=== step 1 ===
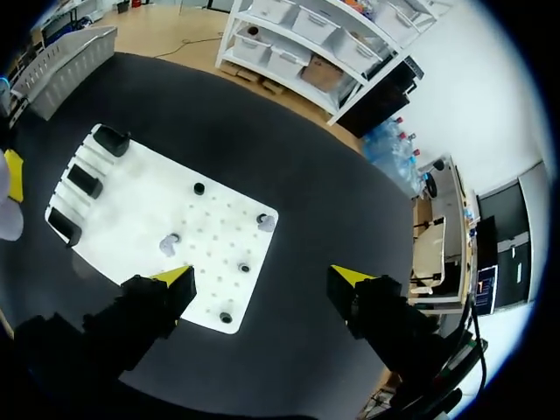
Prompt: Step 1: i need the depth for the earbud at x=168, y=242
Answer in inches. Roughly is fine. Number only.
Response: 6

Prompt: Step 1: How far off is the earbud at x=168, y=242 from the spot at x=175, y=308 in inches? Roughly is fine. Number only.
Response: 4

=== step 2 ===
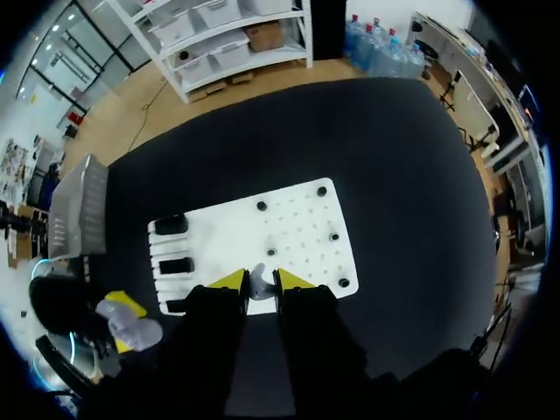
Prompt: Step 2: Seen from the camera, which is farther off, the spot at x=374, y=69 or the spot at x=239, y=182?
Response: spot at x=374, y=69

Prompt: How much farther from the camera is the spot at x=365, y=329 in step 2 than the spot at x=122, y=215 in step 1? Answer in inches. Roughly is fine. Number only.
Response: 1

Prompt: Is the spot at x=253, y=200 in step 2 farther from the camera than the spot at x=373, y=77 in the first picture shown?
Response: no

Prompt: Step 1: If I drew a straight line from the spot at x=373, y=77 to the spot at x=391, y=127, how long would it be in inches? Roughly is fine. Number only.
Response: 20

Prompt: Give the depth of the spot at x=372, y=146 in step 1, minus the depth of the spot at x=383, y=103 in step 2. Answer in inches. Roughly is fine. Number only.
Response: 48

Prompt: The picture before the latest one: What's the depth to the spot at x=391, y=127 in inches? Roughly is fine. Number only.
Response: 50

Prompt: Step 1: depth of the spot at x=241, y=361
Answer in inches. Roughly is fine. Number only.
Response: 6

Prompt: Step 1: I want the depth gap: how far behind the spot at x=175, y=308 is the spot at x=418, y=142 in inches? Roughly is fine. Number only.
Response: 56

